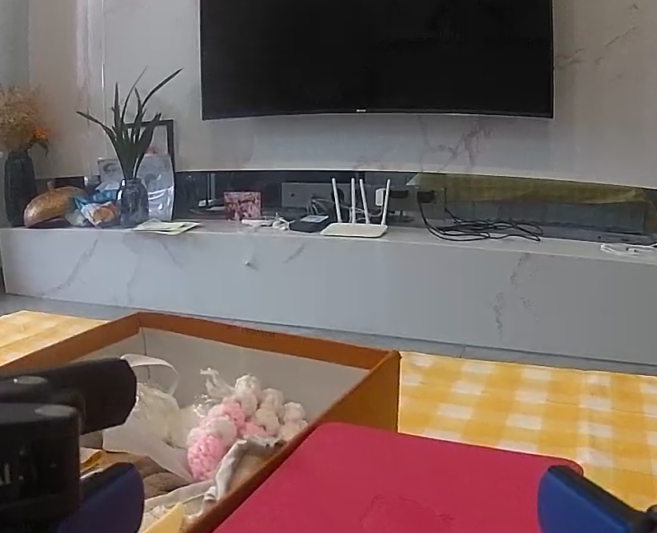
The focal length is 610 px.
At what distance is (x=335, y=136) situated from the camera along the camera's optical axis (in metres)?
2.047

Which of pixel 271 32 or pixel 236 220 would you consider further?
pixel 236 220

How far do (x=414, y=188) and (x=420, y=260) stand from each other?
12.53 inches

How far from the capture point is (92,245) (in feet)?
7.397

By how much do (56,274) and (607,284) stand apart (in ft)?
6.695

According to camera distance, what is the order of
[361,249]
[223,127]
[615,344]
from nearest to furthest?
[615,344], [361,249], [223,127]

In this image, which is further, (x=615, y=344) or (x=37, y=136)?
(x=37, y=136)

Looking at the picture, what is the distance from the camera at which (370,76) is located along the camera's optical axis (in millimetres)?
1856

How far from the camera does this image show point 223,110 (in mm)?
2075

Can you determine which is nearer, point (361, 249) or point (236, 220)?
point (361, 249)

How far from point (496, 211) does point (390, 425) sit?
5.466 ft

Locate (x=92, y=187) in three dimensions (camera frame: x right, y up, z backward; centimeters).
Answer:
(-98.5, 34.5, -244.6)

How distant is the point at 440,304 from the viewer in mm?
1776

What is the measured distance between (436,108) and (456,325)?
2.140ft

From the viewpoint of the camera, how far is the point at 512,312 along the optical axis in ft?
5.562

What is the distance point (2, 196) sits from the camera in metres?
2.603

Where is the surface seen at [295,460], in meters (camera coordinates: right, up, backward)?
(-0.013, -0.073, -0.224)

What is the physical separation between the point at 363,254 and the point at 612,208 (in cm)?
78.6

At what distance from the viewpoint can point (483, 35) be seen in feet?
5.574

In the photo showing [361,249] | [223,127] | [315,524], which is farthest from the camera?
[223,127]

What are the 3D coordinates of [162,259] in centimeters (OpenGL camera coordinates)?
(-58.5, 3.0, -213.0)

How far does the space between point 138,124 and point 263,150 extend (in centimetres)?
49.9

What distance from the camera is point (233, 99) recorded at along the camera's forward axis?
2056 millimetres
